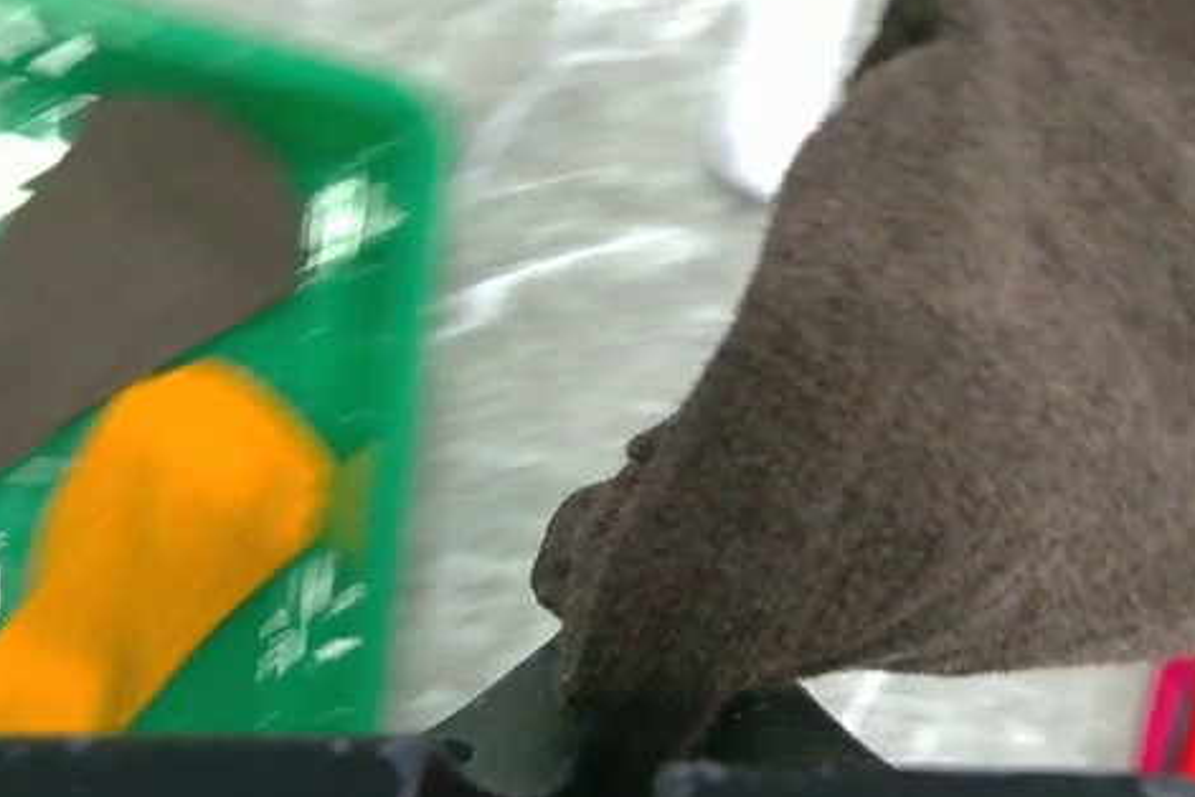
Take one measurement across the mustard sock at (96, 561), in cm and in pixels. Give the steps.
True span ≈ 5.8 cm
Endpoints: (46, 511), (188, 653)
Apparent span = √((188 − 46)² + (653 − 511)²) = 201 px
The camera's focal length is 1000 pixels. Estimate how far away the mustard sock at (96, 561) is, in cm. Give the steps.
Distance = focal length × true span ÷ apparent span = 1000 × 5.8 ÷ 201 = 28.9 cm
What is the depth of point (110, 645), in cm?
28.4
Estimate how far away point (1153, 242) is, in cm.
10.1
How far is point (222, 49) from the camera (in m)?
0.26
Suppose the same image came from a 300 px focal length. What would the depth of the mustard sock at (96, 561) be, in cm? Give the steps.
Distance = focal length × true span ÷ apparent span = 300 × 5.8 ÷ 201 = 8.7 cm
